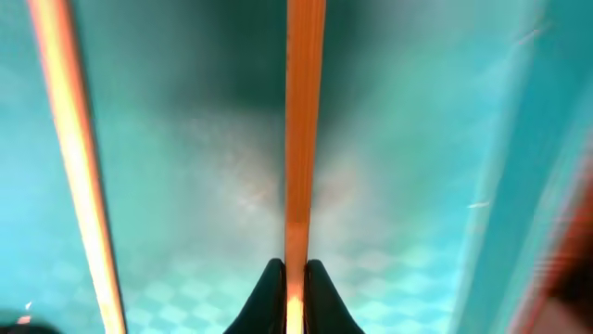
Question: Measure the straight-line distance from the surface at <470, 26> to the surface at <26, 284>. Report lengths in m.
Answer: 0.193 m.

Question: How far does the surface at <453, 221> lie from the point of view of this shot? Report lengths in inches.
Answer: 4.3 in.

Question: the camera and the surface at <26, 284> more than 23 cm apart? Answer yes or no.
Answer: No.

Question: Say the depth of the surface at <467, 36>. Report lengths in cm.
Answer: 7.7 cm.

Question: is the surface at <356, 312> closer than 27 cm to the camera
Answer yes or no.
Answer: Yes.

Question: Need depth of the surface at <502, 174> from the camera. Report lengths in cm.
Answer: 9.9 cm.

